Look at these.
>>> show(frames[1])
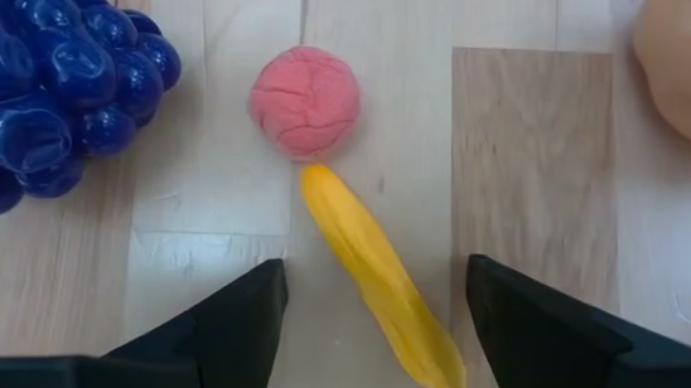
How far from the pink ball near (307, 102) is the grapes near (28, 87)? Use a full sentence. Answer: In the real scene, the grapes near (28, 87) and the pink ball near (307, 102) are separated by 0.051 m, point to point.
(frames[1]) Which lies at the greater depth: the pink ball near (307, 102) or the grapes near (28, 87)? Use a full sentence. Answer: Between the pink ball near (307, 102) and the grapes near (28, 87), the one lying at greater depth is the pink ball.
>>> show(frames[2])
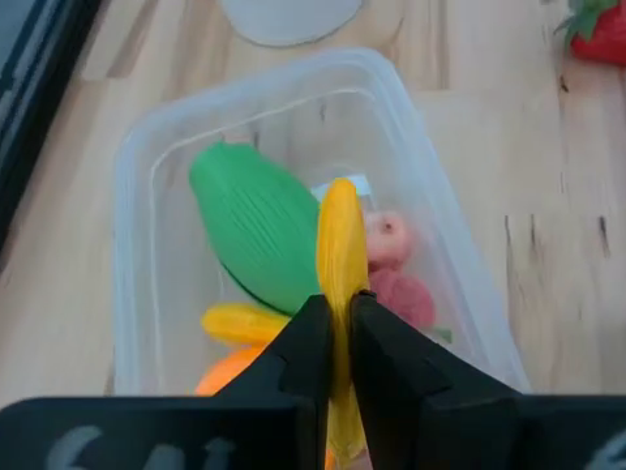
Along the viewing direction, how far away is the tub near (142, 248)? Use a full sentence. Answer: The camera is separated from the tub near (142, 248) by 0.164 m.
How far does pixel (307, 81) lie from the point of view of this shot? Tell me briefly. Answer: The camera sees pixel (307, 81) at a depth of 0.175 m.
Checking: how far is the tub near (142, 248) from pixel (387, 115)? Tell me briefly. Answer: The tub near (142, 248) and pixel (387, 115) are 0.108 m apart.
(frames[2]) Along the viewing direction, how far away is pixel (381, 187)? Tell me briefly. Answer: The depth at pixel (381, 187) is 0.206 m.
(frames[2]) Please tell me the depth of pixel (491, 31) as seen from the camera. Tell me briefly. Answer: The photo places pixel (491, 31) at a depth of 0.228 m.
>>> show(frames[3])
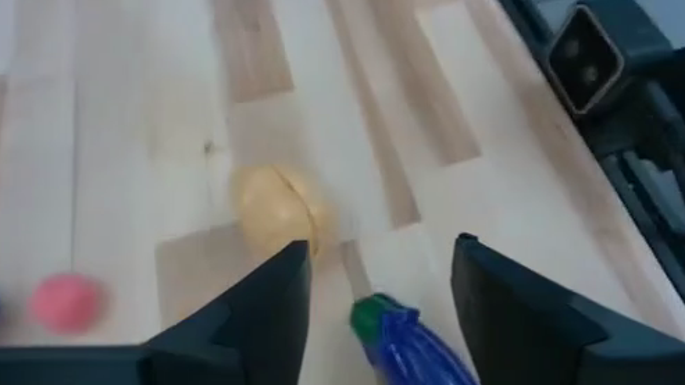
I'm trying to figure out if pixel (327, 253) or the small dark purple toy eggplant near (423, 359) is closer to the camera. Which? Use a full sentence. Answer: Between pixel (327, 253) and the small dark purple toy eggplant near (423, 359), the one closer to the camera is the small dark purple toy eggplant near (423, 359).
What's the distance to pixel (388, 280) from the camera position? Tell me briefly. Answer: Pixel (388, 280) appears at a camera distance of 0.219 m.
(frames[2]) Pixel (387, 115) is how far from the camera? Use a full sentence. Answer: Judging by eye, pixel (387, 115) is 0.162 m from the camera.
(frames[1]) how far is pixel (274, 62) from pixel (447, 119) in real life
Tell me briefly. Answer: Straight-line distance, pixel (447, 119) to pixel (274, 62): 0.046 m.
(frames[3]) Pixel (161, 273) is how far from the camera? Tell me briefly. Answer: The range from the camera to pixel (161, 273) is 0.226 m.
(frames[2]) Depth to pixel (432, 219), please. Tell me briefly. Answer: Pixel (432, 219) sits 0.142 m from the camera.
